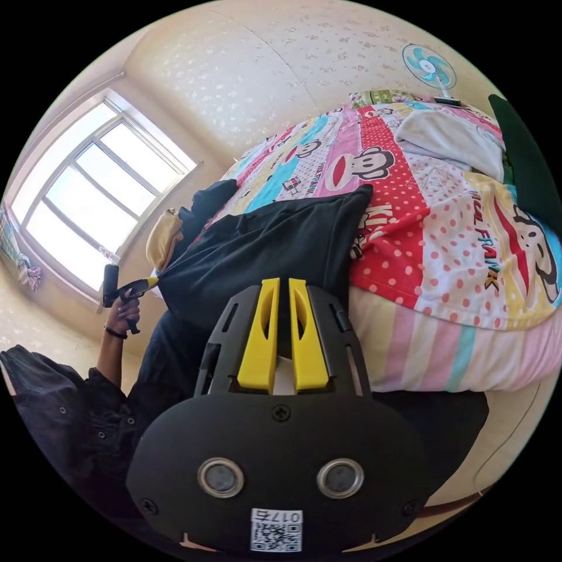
- the point at (193, 160) distance from lens: 1.378m
- the point at (380, 390) distance from lens: 0.146m
- the point at (154, 176) distance from lens: 1.246m
- the point at (393, 163) distance from lens: 0.242m
